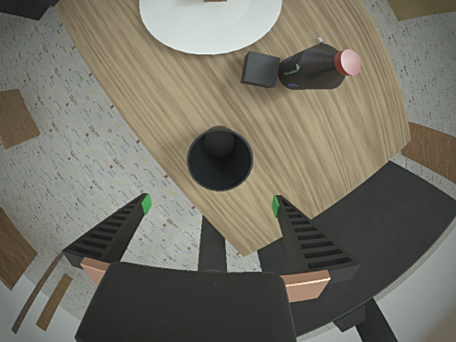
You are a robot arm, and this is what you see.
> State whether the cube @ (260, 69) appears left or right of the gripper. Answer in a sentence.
To grasp the cube @ (260, 69), the jaws have to slide right.
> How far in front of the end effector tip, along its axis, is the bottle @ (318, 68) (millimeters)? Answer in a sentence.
The approach-axis offset between the TCP and the bottle @ (318, 68) is 107 mm.
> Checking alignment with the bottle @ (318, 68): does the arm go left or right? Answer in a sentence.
With the gripper as reference, the bottle @ (318, 68) sits to the right.
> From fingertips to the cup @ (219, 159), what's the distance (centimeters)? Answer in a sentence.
From the fingertips, the distance to the cup @ (219, 159) comes to 21.8 cm.
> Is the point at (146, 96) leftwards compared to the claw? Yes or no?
yes
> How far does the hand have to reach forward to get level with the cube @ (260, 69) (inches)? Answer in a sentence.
In the gripper's forward direction, the gap from the tips to the cube @ (260, 69) measures 7.5 in.
